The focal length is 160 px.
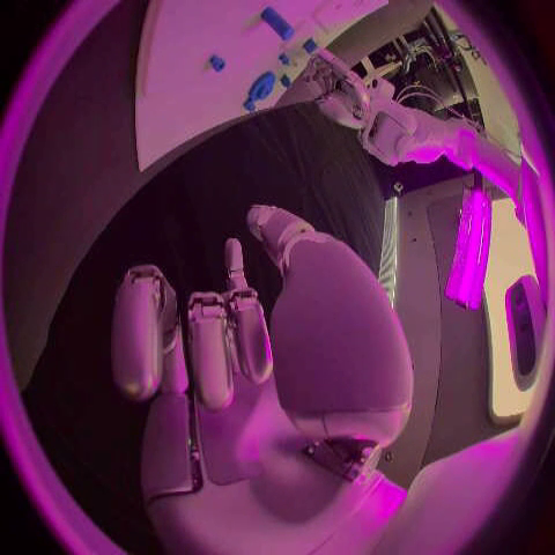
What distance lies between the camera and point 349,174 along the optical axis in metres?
1.412

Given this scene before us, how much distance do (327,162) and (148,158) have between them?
1.336 meters

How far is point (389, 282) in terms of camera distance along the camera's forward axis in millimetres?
1576

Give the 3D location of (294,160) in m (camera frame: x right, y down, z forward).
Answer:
(0.133, -0.587, 0.872)

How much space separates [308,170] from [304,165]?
0.036 m

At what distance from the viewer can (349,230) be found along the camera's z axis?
1.293 meters

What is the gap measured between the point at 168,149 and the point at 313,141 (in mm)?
1206

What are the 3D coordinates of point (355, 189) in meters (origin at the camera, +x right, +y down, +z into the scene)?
(0.903, -0.770, 1.467)

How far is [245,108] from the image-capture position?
25.3cm

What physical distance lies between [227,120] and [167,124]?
16.5cm

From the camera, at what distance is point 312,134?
3.403ft

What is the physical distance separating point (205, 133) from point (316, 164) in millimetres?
1010

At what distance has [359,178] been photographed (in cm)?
157.6

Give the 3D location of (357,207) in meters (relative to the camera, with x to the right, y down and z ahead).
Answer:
(0.906, -0.592, 1.461)

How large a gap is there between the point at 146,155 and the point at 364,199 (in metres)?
2.077

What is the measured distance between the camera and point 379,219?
6.617ft

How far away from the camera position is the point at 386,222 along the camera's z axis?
6.903 ft

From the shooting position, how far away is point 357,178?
1557 mm
